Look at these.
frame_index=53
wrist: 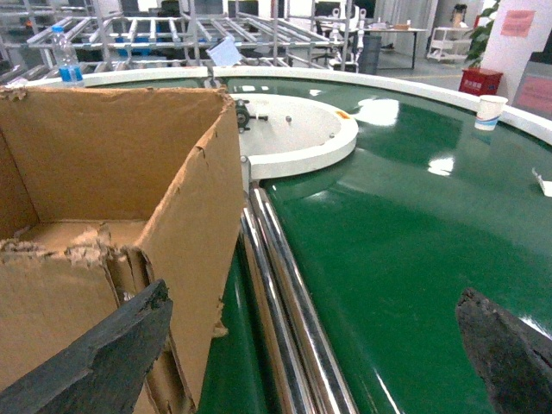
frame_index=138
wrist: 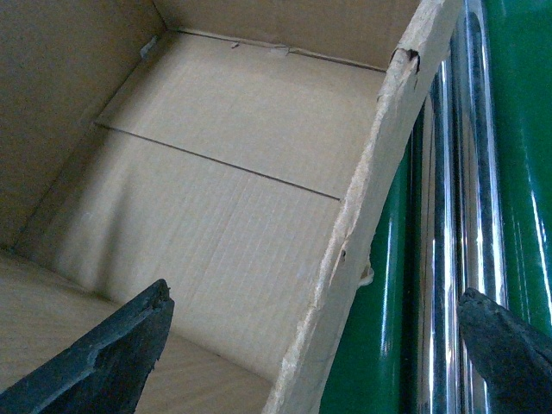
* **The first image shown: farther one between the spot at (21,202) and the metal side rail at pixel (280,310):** The spot at (21,202).
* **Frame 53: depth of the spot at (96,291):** 0.154m.
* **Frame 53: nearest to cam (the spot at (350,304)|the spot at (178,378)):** The spot at (178,378).
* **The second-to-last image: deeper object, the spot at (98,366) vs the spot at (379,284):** The spot at (379,284).
